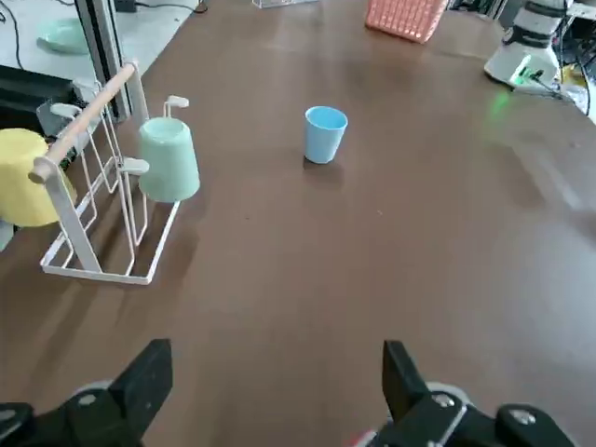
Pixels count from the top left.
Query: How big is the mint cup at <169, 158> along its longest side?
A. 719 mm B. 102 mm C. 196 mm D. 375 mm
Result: B
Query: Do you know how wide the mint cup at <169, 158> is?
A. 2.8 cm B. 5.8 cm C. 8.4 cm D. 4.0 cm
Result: B
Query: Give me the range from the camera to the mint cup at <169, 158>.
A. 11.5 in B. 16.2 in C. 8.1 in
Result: B
